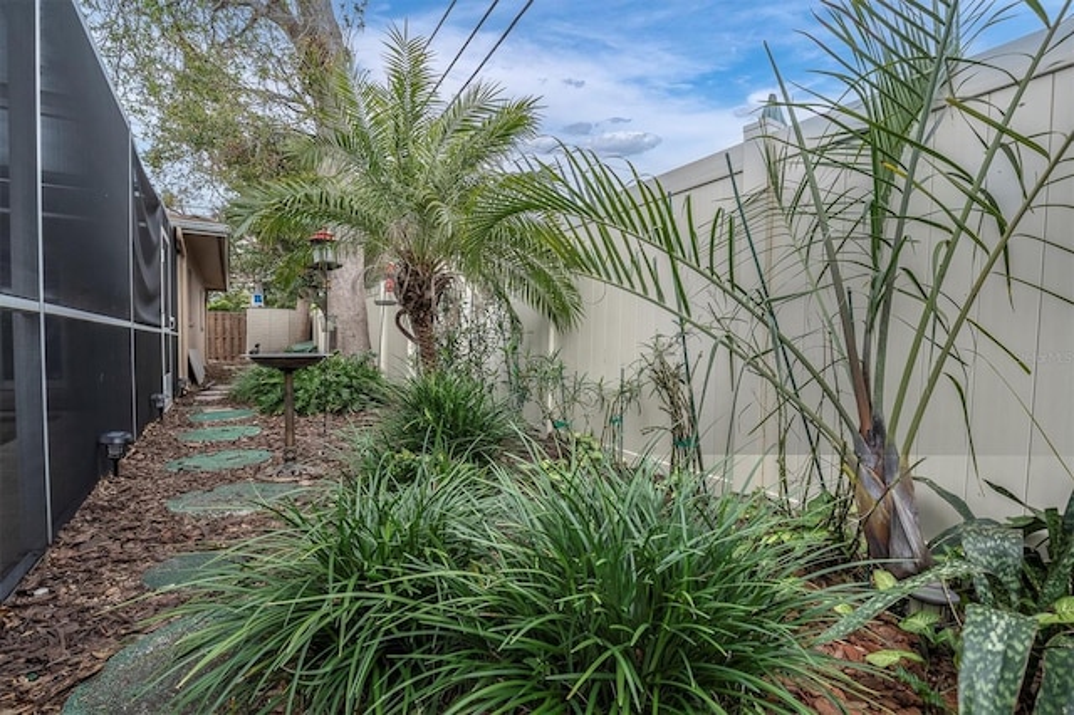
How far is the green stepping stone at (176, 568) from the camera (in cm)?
249.8
